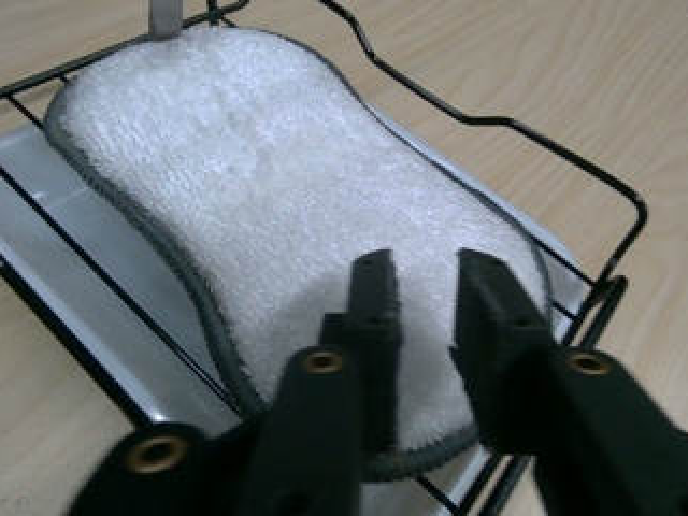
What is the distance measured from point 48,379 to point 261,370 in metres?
0.085

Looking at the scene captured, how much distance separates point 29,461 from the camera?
13.6cm

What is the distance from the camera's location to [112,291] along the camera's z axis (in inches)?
6.32

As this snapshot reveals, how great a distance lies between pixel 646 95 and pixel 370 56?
17.6 centimetres

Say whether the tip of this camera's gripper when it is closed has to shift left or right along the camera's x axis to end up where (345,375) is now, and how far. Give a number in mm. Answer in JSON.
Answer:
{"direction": "left", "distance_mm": 20}

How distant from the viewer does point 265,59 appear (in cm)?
17.9

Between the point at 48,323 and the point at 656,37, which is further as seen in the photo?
the point at 656,37

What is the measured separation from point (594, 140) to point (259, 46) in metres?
0.182

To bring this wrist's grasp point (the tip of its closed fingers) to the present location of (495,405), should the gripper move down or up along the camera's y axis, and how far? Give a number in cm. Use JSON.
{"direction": "down", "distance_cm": 1.8}

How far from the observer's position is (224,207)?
13.9 cm

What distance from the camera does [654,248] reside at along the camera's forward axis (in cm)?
20.8

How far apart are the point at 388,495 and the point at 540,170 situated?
0.167m

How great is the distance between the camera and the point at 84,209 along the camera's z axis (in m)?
0.176

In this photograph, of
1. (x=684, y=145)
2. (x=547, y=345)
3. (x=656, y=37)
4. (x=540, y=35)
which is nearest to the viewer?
(x=547, y=345)

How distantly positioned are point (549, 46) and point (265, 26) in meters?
0.178

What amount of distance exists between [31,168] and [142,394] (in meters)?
0.091

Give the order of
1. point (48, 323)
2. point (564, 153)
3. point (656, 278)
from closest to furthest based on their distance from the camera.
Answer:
point (48, 323)
point (656, 278)
point (564, 153)

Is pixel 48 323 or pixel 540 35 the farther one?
pixel 540 35

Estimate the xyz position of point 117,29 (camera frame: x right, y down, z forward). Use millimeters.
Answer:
(-113, -115, 241)

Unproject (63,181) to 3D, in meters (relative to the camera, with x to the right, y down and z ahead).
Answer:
(-0.101, -0.028, 0.177)

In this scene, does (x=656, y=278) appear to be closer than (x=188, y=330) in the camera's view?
No

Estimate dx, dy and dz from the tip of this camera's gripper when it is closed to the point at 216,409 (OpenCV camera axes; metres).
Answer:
(-0.059, 0.040, 0.035)

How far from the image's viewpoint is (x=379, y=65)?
0.827 feet

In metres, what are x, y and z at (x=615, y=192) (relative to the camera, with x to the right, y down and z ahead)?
(0.138, -0.033, 0.224)

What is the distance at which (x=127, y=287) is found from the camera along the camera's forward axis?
0.162m

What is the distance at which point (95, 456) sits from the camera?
0.139 meters

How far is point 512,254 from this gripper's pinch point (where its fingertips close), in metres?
0.048
